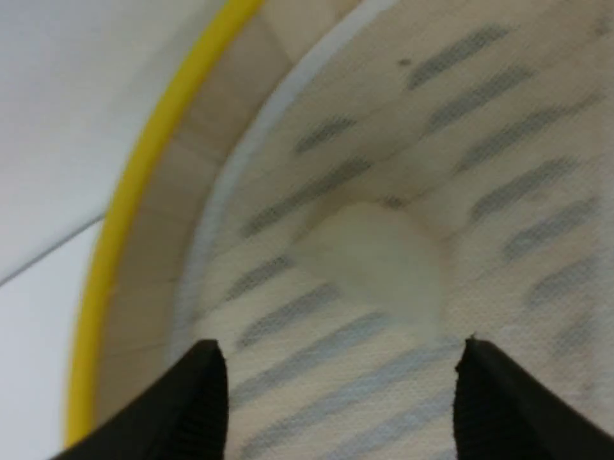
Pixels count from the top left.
Of the surface at (47, 411) and the surface at (545, 390), the one farther from the camera is the surface at (47, 411).
The Euclidean distance from the surface at (478, 397) to the surface at (545, 390) measures 1.2 centimetres.
The distance from the camera to the surface at (204, 393) is 10.0 centimetres.
